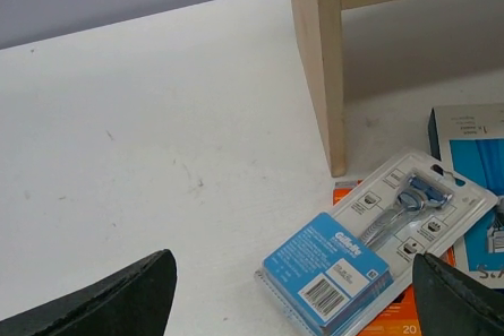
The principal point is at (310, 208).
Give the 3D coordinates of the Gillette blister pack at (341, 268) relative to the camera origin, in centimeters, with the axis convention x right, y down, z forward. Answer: (2.4, 4.6, 34.4)
